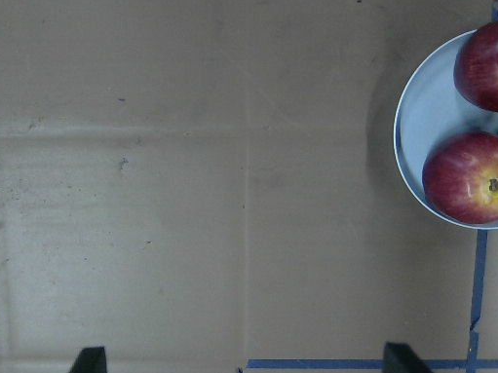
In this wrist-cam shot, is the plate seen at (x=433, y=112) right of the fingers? Yes
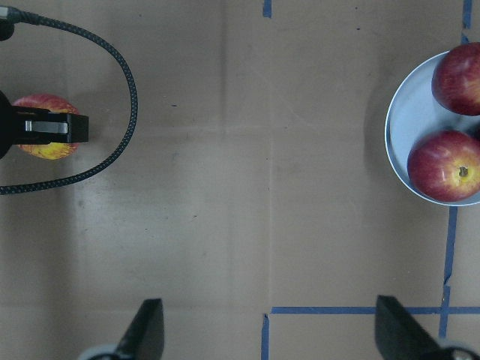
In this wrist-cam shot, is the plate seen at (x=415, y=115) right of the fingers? Yes
